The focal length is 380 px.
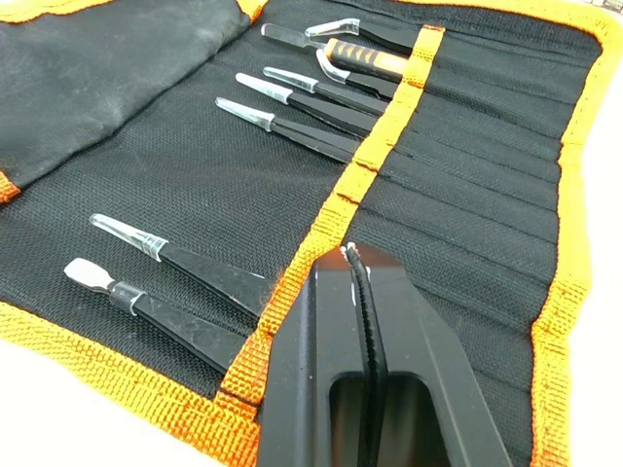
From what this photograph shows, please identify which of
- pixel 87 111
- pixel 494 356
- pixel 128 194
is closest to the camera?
pixel 494 356

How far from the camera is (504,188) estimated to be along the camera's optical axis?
131 millimetres

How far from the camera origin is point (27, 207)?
115 millimetres

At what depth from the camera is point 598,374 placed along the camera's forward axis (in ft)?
0.30

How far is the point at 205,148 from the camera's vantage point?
13.7cm

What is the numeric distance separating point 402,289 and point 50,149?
0.418ft

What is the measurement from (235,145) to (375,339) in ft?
0.33

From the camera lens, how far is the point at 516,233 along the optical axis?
0.11 meters

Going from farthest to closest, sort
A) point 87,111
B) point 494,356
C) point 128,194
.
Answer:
point 87,111
point 128,194
point 494,356

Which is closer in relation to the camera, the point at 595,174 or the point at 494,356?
the point at 494,356

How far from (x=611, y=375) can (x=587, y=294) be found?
0.074 ft

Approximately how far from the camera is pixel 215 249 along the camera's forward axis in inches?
4.32

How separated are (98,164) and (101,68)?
53 millimetres

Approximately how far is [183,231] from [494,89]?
0.14m

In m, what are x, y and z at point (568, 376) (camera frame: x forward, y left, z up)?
(0.093, -0.064, -0.036)

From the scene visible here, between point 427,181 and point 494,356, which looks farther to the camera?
point 427,181

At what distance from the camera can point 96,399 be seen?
0.269 ft

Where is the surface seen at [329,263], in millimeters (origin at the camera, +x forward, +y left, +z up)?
(89, -4, -7)

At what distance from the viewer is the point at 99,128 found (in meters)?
0.14

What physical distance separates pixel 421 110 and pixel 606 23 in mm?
88

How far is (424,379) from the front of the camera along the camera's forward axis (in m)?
0.06

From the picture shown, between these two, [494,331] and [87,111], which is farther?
[87,111]

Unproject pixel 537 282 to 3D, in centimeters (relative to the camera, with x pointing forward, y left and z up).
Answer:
(10.2, -6.1, -1.4)
